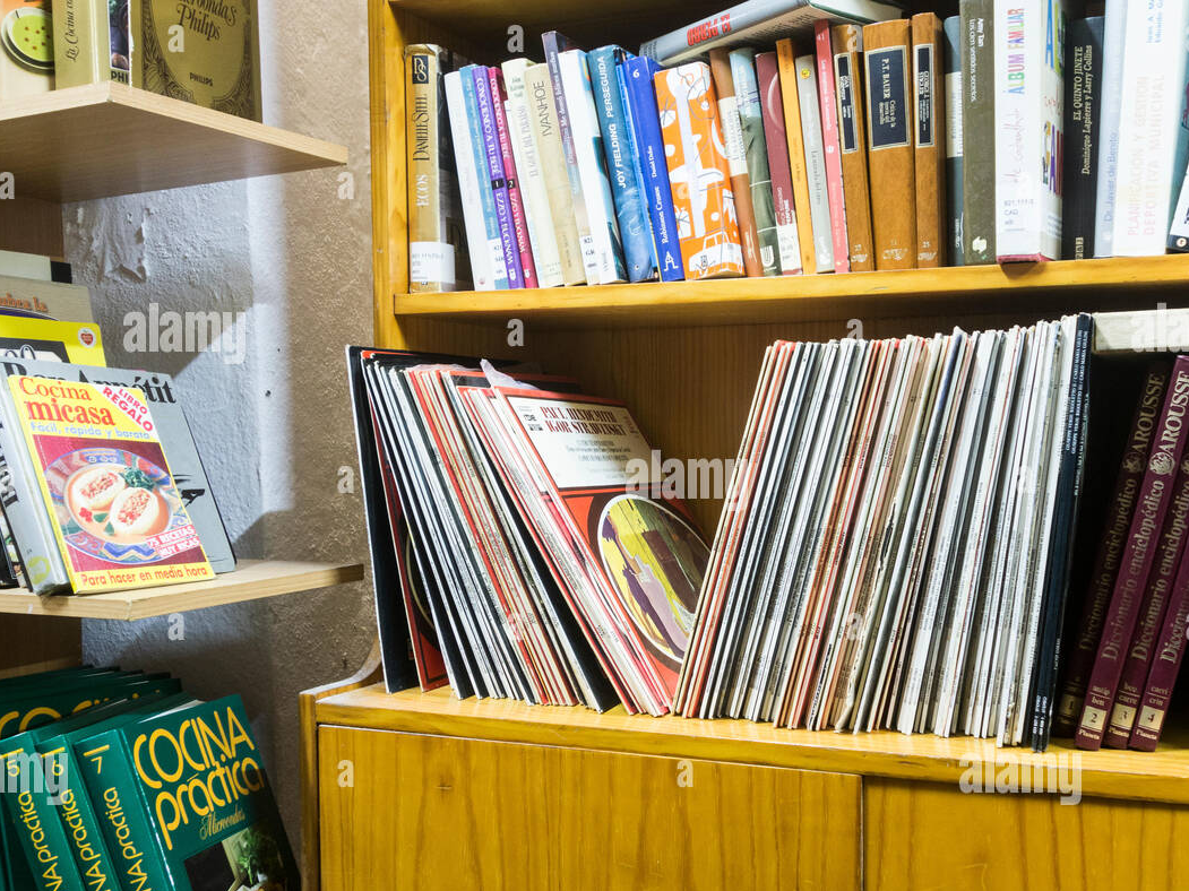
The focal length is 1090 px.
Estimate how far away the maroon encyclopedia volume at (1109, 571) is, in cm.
95.0
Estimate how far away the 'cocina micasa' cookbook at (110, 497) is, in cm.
114.0
